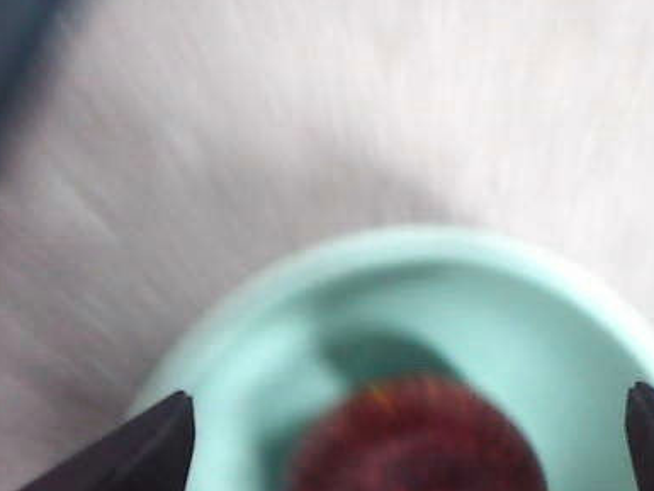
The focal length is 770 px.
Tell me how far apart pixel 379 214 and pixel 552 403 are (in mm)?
67

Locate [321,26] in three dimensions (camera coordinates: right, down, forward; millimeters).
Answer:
(-1, -58, 204)

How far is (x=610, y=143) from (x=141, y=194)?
12.5 cm

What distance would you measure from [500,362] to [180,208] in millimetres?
93

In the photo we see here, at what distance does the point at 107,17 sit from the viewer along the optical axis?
0.668 feet

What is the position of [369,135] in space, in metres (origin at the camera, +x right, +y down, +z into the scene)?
(0.011, -0.029, 0.204)

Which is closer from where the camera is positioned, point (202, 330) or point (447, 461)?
point (447, 461)

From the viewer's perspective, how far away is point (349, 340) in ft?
0.658

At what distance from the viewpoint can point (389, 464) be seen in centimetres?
15.4

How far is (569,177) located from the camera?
0.671 feet

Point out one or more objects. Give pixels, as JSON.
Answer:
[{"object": "teal bowl", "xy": [571, 327]}]

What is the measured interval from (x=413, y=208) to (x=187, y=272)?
0.199 ft

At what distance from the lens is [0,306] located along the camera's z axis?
0.202 m

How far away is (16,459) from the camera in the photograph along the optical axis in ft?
0.662

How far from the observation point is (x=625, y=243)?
8.04 inches

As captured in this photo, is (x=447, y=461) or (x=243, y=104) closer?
(x=447, y=461)

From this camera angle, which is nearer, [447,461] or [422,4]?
[447,461]

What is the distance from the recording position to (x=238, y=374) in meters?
0.203
